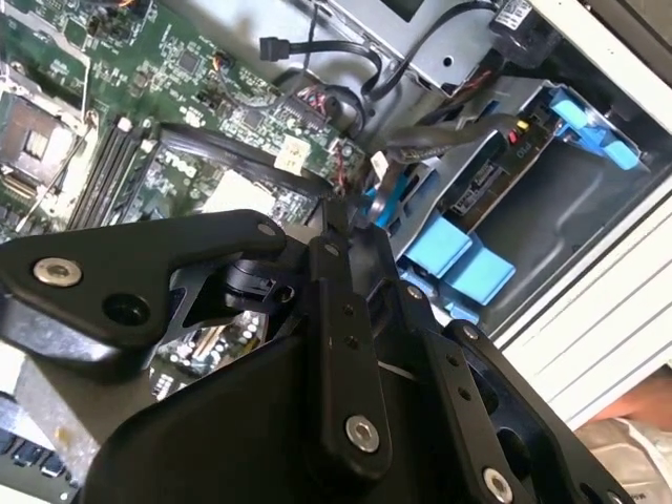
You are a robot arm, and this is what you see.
Please tell me the depth of point (222, 221) as seen from the camera. Reply in plain English.
=> It's 4.0 in away.
the depth at point (46, 161)? Reply in plain English.
=> About 12.9 in from the camera.
So how far away from us is point (200, 292) in this picture? Reply in plain English.
=> It's about 3.9 in away.
Which lies at a shorter distance from the camera: point (301, 128) or point (327, 323)? Reply in plain English.
=> Should be point (327, 323).
What's the camera's distance to point (163, 103)? Reply in plain English.
=> Roughly 12.2 in from the viewpoint.
How far apart are point (46, 161) and point (222, 221) in real space, point to point? Reply in plain English.
=> Around 12.2 in, point to point.
depth of point (54, 475)
Reply in plain English.
=> 11.9 in or so.
Can you measure point (301, 128) to point (327, 323)? Reply in plain English.
=> It's about 10.0 in.
